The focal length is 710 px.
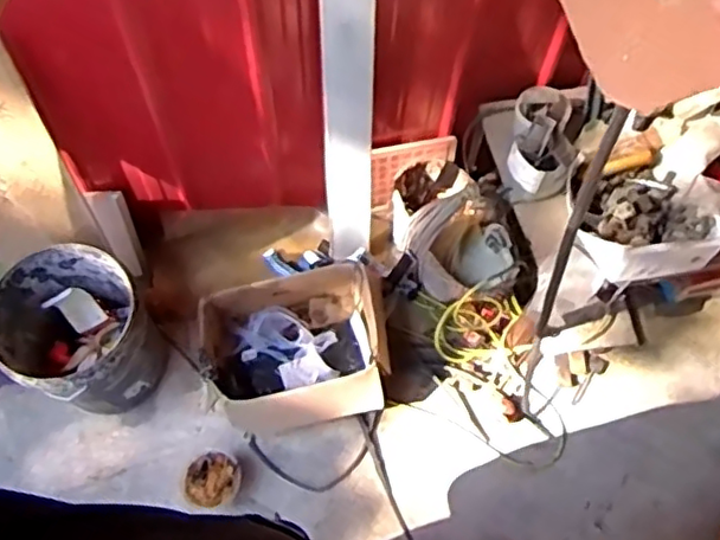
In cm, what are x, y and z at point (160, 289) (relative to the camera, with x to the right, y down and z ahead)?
(-53.3, 5.2, 189.2)

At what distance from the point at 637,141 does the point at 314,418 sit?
3.148 ft

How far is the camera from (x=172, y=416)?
176.8cm

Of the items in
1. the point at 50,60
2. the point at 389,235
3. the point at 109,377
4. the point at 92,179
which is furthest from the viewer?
the point at 389,235

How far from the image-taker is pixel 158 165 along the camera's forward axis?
67.35 inches

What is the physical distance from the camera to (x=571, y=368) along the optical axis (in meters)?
1.799

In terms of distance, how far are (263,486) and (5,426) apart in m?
0.677

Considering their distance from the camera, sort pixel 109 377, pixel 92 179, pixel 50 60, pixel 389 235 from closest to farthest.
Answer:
1. pixel 50 60
2. pixel 109 377
3. pixel 92 179
4. pixel 389 235

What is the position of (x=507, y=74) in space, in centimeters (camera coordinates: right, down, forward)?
(34.2, -45.4, 165.1)

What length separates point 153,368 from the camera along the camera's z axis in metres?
1.707

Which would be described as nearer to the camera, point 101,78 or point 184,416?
point 101,78

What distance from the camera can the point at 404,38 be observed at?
146.9 cm

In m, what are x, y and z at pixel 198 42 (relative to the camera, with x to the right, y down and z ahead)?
(-0.316, -0.445, 1.384)

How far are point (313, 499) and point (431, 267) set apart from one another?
2.042 ft

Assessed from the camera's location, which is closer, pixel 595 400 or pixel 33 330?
pixel 33 330

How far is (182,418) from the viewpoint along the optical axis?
1.754 metres

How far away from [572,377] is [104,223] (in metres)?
1.229

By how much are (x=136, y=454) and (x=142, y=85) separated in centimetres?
88.5

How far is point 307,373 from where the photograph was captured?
67.90 inches

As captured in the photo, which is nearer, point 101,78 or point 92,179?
point 101,78

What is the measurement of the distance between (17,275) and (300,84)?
74.5 centimetres

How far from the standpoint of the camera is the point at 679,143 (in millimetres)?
1505

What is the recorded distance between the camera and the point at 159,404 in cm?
176.4
